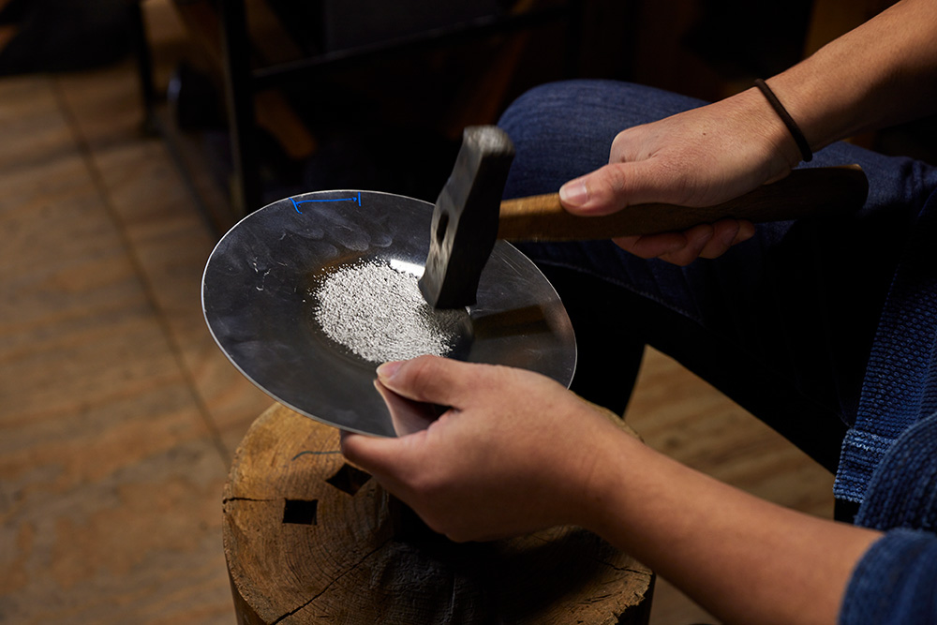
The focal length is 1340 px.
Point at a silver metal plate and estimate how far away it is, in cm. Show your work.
Pixel: (350, 238)
Edge pixels: (204, 289), (572, 334)
Apparent size = √((572 - 204)² + (334 - 289)²) = 371 px
Physical size ≈ 21.5 cm
Distance from the camera = focal length · physical size / apparent size = 1340 · 21.5 / 371 = 77.7 cm
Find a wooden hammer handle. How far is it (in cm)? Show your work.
Pixel: (677, 218)
Edge pixels: (498, 232), (866, 190)
Apparent size = √((866 - 498)² + (232 - 190)²) = 370 px
Physical size ≈ 22.5 cm
Distance from the camera = focal length · physical size / apparent size = 1340 · 22.5 / 370 = 81.5 cm
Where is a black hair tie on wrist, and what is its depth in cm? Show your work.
Pixel: (786, 120)
Edge pixels: (758, 79), (812, 158)
Apparent size = √((812 - 758)² + (158 - 79)²) = 96 px
Physical size ≈ 6.0 cm
Distance from the camera = focal length · physical size / apparent size = 1340 · 6.0 / 96 = 83.8 cm
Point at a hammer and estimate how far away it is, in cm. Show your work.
Pixel: (554, 223)
Edge pixels: (430, 227), (865, 189)
Apparent size = √((865 - 430)² + (227 - 189)²) = 437 px
Physical size ≈ 25.2 cm
Distance from the camera = focal length · physical size / apparent size = 1340 · 25.2 / 437 = 77.3 cm
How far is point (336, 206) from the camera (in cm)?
83.8
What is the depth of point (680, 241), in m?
0.838
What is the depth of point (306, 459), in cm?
85.6
